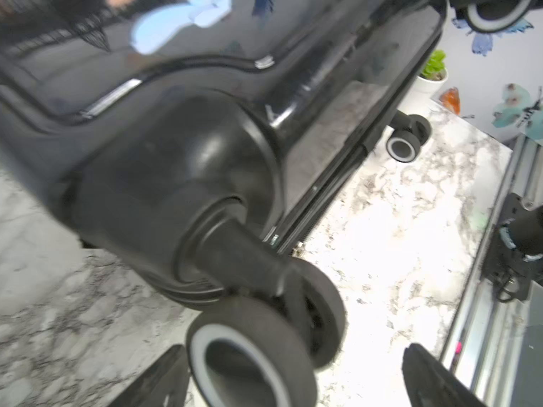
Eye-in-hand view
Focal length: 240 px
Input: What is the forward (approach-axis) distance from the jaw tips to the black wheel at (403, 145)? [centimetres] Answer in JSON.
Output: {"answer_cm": 31.9}
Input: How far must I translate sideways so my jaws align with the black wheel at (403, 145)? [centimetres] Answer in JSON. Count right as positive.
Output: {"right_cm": 17.6}
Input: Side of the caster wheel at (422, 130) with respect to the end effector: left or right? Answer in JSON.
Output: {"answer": "right"}
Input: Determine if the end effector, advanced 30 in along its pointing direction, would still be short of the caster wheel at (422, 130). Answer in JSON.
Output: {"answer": false}
